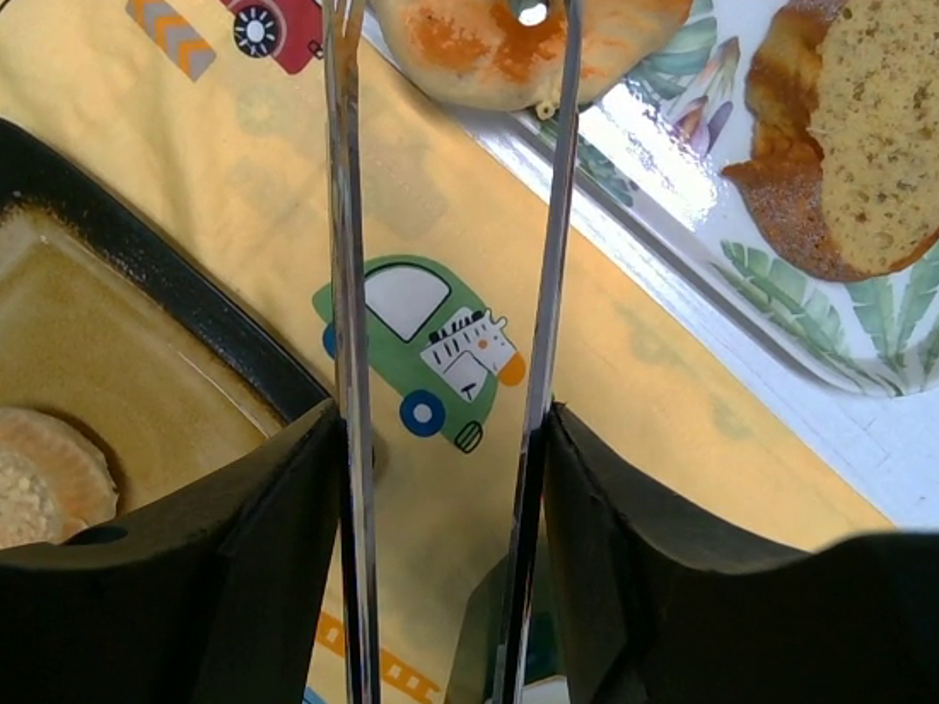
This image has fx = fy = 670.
What's the left-right separation from the fingertips to the tray near (847, 334)? -> 6.0 in to the right.
In the direction the gripper is pointing, how far off is the tray near (847, 334)? -> 3.3 in.
